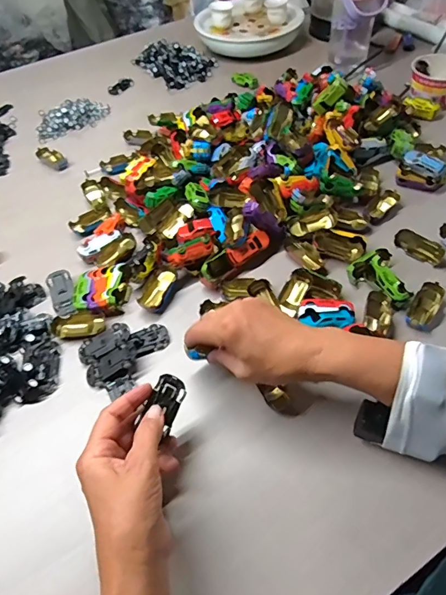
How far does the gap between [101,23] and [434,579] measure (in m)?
2.201

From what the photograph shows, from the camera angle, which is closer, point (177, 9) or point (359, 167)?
point (359, 167)

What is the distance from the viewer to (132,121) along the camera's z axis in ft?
2.667

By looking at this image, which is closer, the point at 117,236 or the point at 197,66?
the point at 117,236

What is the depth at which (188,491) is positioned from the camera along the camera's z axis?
405 millimetres

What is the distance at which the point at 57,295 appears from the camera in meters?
0.541

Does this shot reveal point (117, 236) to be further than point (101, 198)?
No

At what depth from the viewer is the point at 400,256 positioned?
1.805 ft

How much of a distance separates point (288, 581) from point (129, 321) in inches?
12.30

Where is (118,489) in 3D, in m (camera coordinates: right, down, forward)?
(-0.075, 0.136, 0.304)

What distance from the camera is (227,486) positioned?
40.9cm

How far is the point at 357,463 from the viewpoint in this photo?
39.9 cm

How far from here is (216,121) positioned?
70.3cm

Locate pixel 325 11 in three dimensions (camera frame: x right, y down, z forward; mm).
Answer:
(233, -650, 913)

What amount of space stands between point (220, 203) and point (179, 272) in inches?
4.85

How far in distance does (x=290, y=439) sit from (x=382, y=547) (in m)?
0.115

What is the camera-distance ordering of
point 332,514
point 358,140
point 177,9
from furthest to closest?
point 177,9
point 358,140
point 332,514

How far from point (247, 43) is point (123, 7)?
1.596 m

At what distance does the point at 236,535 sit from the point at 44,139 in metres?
0.742

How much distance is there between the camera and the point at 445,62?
714 millimetres

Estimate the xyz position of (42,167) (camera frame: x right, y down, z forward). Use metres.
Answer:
(-0.315, -0.227, 0.720)

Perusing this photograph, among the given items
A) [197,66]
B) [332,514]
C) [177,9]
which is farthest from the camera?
[177,9]

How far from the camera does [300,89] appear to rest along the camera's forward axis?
0.690 metres
